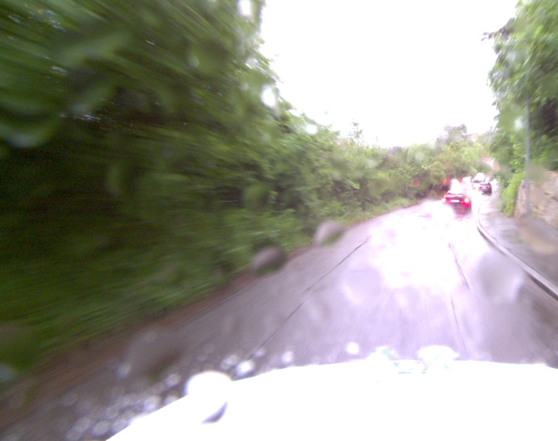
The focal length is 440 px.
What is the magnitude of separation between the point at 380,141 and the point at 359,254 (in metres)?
21.8

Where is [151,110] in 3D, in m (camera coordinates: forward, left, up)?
(7.14, 1.72, 1.59)

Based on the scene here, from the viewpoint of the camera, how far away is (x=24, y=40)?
360 cm

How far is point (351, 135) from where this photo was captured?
26.3 m

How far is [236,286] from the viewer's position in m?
8.06

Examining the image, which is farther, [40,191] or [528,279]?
[528,279]

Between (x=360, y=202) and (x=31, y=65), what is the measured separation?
2030 centimetres

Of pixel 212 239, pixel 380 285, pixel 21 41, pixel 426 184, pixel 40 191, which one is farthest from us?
pixel 426 184

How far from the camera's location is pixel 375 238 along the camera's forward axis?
47.6ft

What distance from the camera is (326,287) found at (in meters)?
7.27

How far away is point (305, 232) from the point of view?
1353cm

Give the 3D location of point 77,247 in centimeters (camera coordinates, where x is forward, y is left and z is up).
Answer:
(539, 194, -26)

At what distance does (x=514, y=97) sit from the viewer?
42.6ft

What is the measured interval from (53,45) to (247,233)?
4.81m

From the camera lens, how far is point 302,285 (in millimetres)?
7540

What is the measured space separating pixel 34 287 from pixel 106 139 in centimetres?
165

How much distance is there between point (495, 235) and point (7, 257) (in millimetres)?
11280

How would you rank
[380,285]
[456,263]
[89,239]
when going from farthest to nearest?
[456,263], [380,285], [89,239]

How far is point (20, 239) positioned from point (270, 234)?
503cm

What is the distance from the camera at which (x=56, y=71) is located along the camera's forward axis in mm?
3692

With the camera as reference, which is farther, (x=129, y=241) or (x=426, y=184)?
(x=426, y=184)

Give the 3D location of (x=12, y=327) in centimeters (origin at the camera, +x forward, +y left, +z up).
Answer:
(454, 209, -85)

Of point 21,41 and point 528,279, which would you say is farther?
point 528,279
